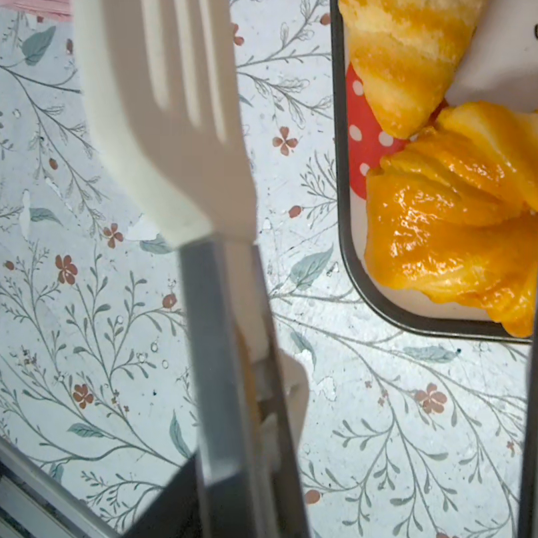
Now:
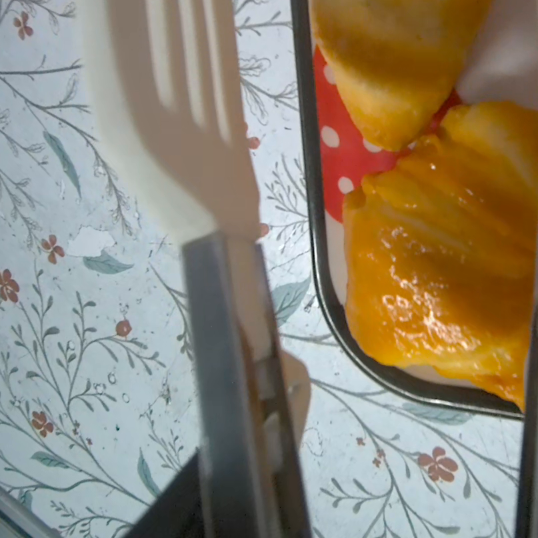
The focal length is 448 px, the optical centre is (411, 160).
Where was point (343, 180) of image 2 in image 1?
[363, 166]
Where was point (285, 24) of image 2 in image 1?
[322, 55]
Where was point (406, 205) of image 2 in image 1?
[413, 169]
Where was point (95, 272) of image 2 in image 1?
[149, 253]
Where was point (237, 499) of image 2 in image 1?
on the gripper
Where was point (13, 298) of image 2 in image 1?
[70, 280]
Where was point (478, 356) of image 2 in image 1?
[461, 273]
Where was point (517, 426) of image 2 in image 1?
[492, 357]
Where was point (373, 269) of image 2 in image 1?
[388, 217]
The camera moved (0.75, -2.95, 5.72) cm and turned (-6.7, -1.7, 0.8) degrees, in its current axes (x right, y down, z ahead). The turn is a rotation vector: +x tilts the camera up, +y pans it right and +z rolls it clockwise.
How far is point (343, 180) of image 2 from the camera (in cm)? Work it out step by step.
Match in image 1: (363, 166)
Lens distortion: small
Corrected for the turn = (363, 166) rotated by (6.7, 1.7, -0.8) degrees = (376, 114)
Shift in y = 114 − 180 = -66 px
Pixels from centre = 114 − 160 = -46 px
Depth = (focal length × move down − pixels from centre × move ahead) / shift = (448 × (-2.95) − (-46) × 5.72) / (-66) = (-1321.6 − (-263.12)) / (-66) = -1058.48 / (-66) = 16.0 cm
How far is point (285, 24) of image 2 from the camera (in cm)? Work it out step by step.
Match in image 1: (322, 55)
Lens distortion: small, but non-square pixels can throw off triangulation
Depth ≈ 17.1 cm
